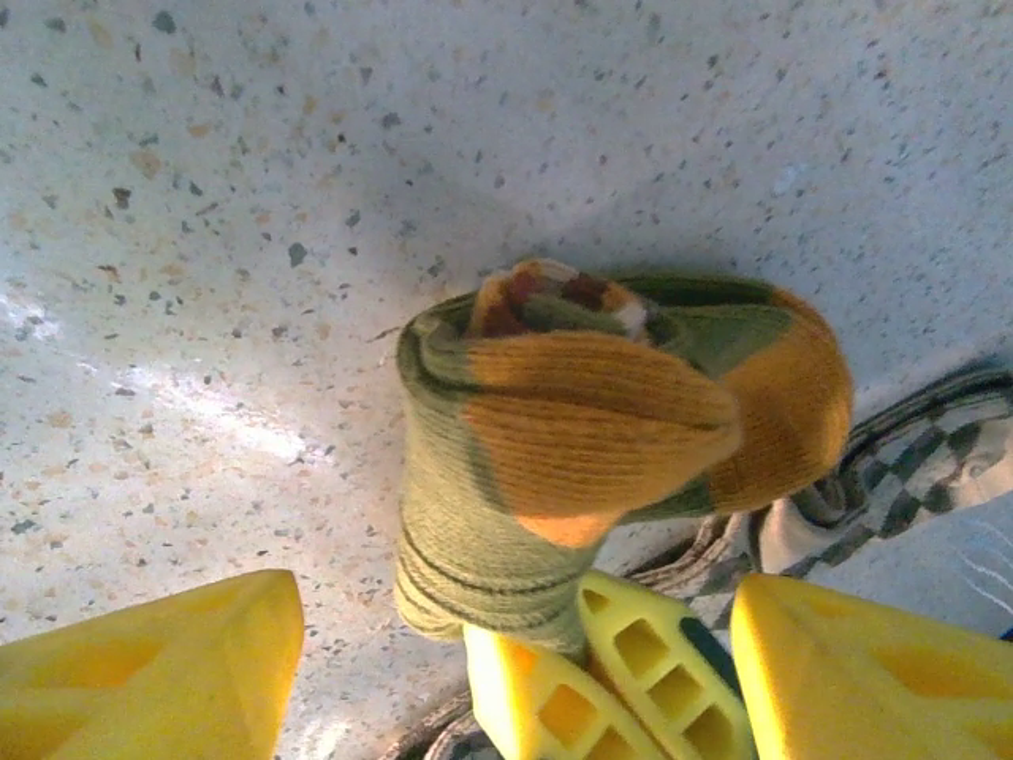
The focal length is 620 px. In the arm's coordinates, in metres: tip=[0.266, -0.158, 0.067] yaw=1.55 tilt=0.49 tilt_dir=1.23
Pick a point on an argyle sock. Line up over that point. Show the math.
Argyle sock: pixel (918, 461)
Going straight down, the gripper lands at: (464, 517)
Offset right in the image: about 0.211 m
Offset up in the image: about -0.097 m, ignoring height (the point only appears above the landing spot because of the viewpoint)
Image right, in the arm's axes = (cos(yaw), sin(yaw)) = (cos(1.55), sin(1.55)) = (0.021, 1.000)
Image up, in the arm's axes = (-sin(yaw), cos(yaw)) = (-1.000, 0.021)
Move = offset right * image right + offset up * image up = 0.211 * (0.021, 1.000) + (-0.097) * (-1.000, 0.021) = (0.101, 0.209) m
Target = tip + move = (0.266, -0.158) + (0.101, 0.209) = (0.367, 0.051) m
Distance to move = sqrt(0.101^2 + 0.209^2) = 0.232 m
Lined up already (within 0.02 m)? 0.232 >= 0.02, so no
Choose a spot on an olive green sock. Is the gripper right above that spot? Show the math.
Olive green sock: pixel (538, 461)
Going straight down, the gripper lands at: (464, 517)
Offset right in the image: about 0.011 m
Offset up in the image: about 0.014 m
Image right, in the arm's axes = (cos(yaw), sin(yaw)) = (cos(1.55), sin(1.55)) = (0.021, 1.000)
Image up, in the arm's axes = (-sin(yaw), cos(yaw)) = (-1.000, 0.021)
Move = offset right * image right + offset up * image up = 0.011 * (0.021, 1.000) + 0.014 * (-1.000, 0.021) = (-0.014, 0.011) m
Target = tip + move = (0.266, -0.158) + (-0.014, 0.011) = (0.252, -0.147) m
Distance to move = sqrt((-0.014)^2 + 0.011^2) = 0.018 m
Lined up (within 0.02 m)? 0.018 < 0.02, so yes
